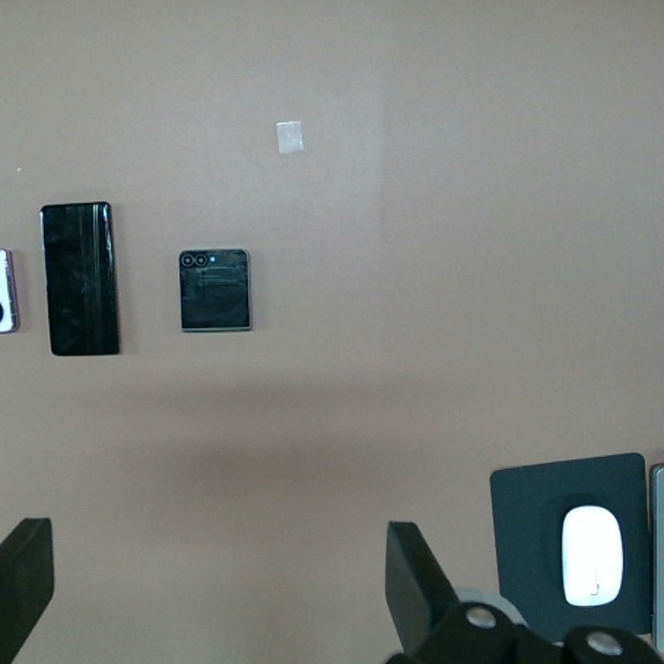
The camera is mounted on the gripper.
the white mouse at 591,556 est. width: 0.060 meters
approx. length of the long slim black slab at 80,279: 0.158 meters
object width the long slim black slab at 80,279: 0.072 meters
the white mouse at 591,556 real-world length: 0.107 meters
